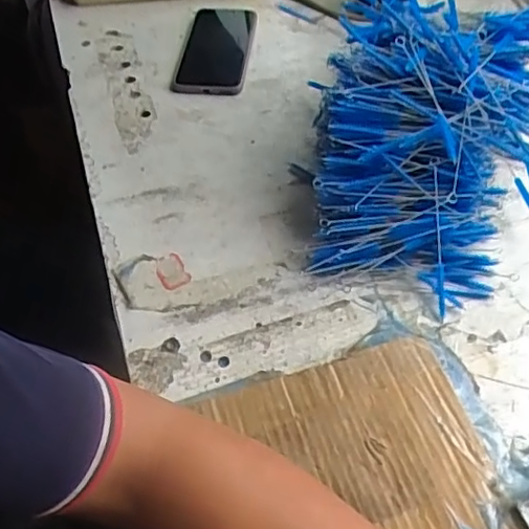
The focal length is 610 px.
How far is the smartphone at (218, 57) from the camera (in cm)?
70.5
